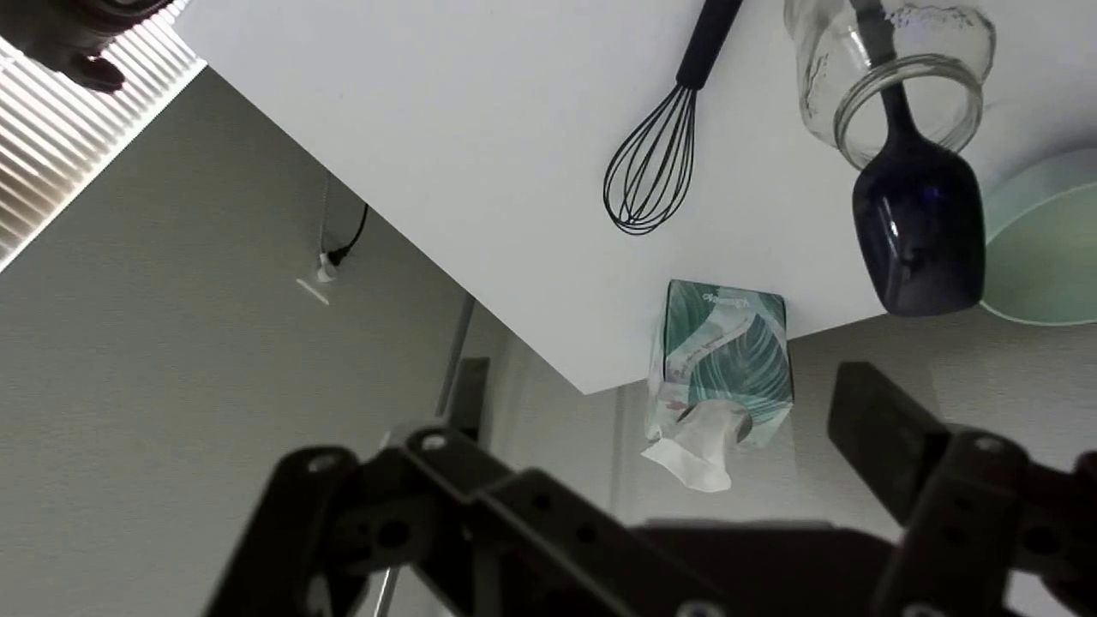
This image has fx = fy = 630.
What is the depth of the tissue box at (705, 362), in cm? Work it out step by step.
Real size ≈ 12.4 cm
Opposite edges: (653, 359), (790, 368)
Size in pixels = √((790 − 653)² + (368 − 359)²) = 137 px
Depth = focal length × real size ÷ size in pixels = 630 × 12.4 ÷ 137 = 57.0 cm
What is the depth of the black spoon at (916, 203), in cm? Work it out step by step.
Real size ≈ 11.3 cm
Opposite edges: (902, 84), (930, 314)
Size in pixels = √((930 − 902)² + (314 − 84)²) = 232 px
Depth = focal length × real size ÷ size in pixels = 630 × 11.3 ÷ 232 = 30.7 cm
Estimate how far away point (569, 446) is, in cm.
107.0
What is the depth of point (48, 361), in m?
0.773
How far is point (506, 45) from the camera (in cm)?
48.8
